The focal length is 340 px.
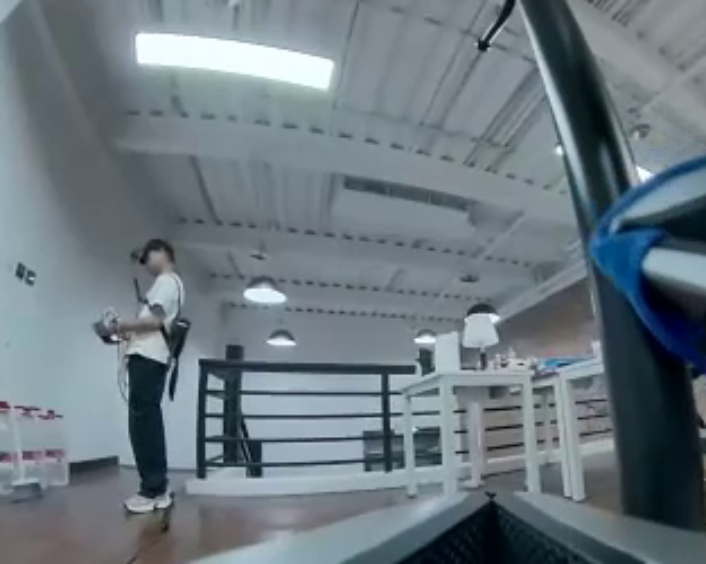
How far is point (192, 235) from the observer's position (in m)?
4.798

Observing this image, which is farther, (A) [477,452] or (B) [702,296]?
(A) [477,452]

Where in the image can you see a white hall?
(16,75)

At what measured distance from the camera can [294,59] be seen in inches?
74.91

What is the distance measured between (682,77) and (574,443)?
8.554 ft

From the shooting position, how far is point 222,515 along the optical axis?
5.947 feet

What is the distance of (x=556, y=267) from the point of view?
4506 millimetres

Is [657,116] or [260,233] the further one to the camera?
[260,233]

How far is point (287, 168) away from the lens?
3733 millimetres

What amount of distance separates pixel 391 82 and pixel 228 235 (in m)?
3.104

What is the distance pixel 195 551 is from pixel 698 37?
427.0 cm

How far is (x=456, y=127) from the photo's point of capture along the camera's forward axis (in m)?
2.892

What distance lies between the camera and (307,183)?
3947mm

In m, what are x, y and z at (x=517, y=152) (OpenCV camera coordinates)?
(1.532, -1.335, 3.015)

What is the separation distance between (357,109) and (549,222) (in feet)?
8.721

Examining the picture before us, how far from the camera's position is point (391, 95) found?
2700mm

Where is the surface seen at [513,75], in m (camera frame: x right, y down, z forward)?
(1.111, -1.653, 2.265)

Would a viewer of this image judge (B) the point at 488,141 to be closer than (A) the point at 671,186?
No
